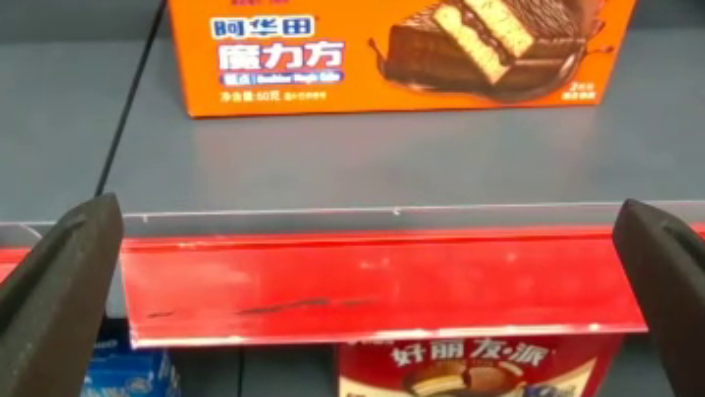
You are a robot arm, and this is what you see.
Of the two, the spot at pixel 594,232 and the spot at pixel 52,374, the farther is the spot at pixel 594,232.
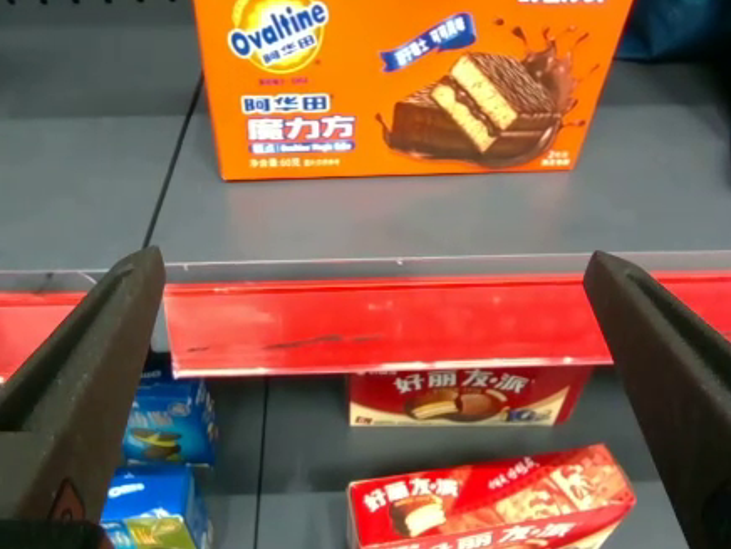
Of the two, the spot at pixel 609,386 and the spot at pixel 503,188, the farther is the spot at pixel 609,386.
